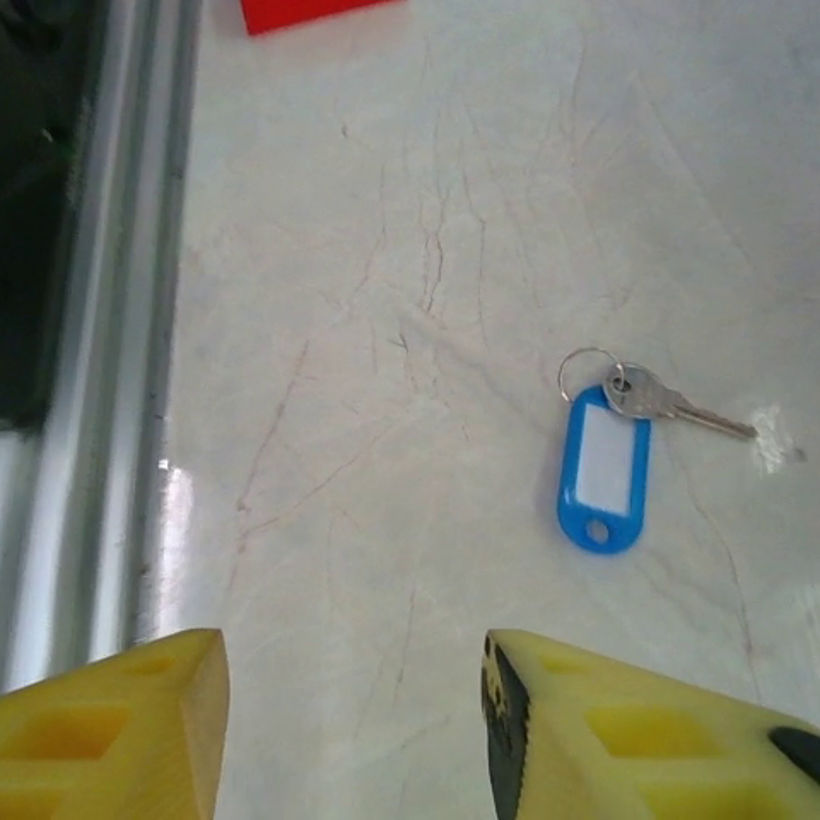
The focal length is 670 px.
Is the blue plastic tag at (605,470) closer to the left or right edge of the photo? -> Right.
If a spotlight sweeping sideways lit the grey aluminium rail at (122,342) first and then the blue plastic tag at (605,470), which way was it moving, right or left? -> Right.
